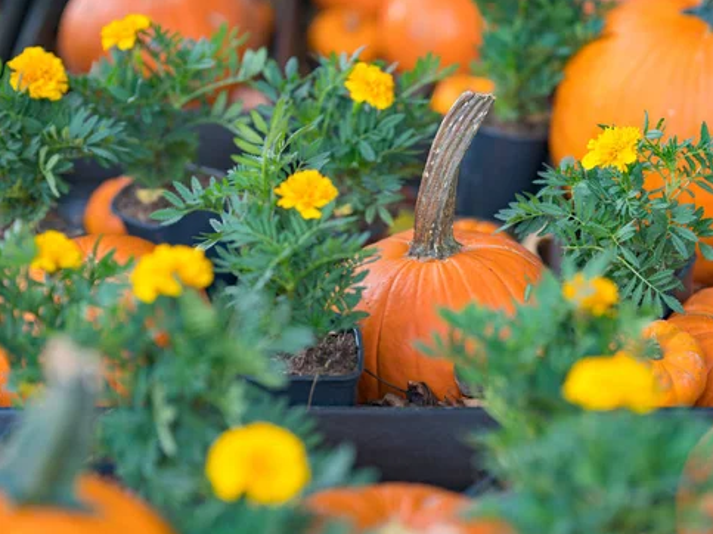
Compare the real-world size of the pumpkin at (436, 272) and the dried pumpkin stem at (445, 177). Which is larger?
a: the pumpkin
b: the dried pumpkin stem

a

